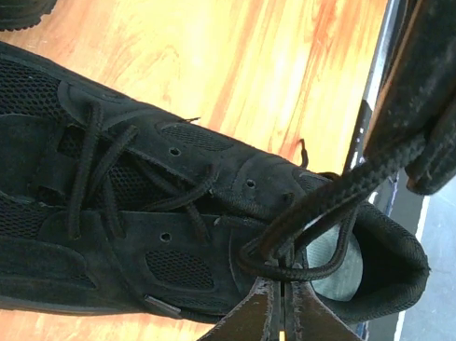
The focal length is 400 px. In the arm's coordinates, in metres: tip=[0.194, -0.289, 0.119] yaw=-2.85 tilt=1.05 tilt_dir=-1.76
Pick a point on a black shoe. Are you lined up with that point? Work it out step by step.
Black shoe: pixel (75, 205)
Going straight down, the gripper lands at: (160, 249)
Gap right in the image ≈ -0.063 m
Gap up in the image ≈ 0.022 m
Image right, in the arm's axes = (cos(yaw), sin(yaw)) = (cos(-2.85), sin(-2.85)) = (-0.958, -0.287)
Image up, in the arm's axes = (-sin(yaw), cos(yaw)) = (0.287, -0.958)
Move = gap right * image right + gap up * image up = -0.063 * (-0.958, -0.287) + 0.022 * (0.287, -0.958) = (0.067, -0.003) m
New position = tip + move = (0.194, -0.289) + (0.067, -0.003) = (0.261, -0.292) m
Length of the move = sqrt(0.067^2 + (-0.003)^2) = 0.067 m
Lined up (within 0.02 m)? 0.067 >= 0.02, so no
